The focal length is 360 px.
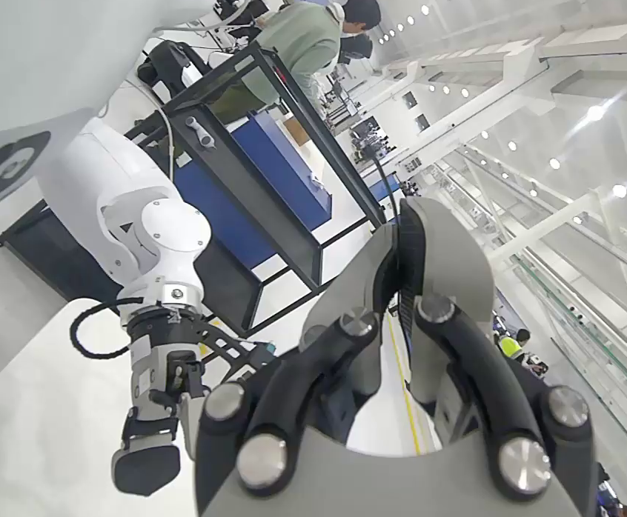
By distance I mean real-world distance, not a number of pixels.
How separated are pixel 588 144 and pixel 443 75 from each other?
2.888 meters

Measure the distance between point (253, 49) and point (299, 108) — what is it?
0.812 ft

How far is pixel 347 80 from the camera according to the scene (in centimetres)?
641.9

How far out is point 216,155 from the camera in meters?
1.322

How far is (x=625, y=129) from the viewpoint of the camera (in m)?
3.193

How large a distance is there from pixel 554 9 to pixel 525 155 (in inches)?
97.03

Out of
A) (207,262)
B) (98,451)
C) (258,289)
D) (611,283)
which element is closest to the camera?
(98,451)

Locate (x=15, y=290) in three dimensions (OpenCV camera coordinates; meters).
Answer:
(-1.011, 0.110, 1.366)

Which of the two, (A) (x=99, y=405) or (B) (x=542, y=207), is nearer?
(A) (x=99, y=405)

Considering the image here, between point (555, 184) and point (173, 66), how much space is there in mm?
5503

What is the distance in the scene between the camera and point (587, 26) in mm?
3097

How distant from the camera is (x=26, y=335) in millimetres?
1325

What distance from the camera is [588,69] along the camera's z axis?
3389 mm

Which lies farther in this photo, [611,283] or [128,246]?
[611,283]

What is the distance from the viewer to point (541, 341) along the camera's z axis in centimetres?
531.3

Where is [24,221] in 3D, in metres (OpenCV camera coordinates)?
(-1.050, -0.134, 1.444)

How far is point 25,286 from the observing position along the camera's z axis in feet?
4.602

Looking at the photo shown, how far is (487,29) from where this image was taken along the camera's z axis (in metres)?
4.725

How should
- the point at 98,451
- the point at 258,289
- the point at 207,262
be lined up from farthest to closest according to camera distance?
the point at 258,289 > the point at 207,262 > the point at 98,451

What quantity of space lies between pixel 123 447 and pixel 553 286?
22.366 ft

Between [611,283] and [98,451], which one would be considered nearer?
[98,451]

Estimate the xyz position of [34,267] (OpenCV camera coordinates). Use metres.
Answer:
(-1.002, 0.030, 1.442)

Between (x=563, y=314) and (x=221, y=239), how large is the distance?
19.301 feet
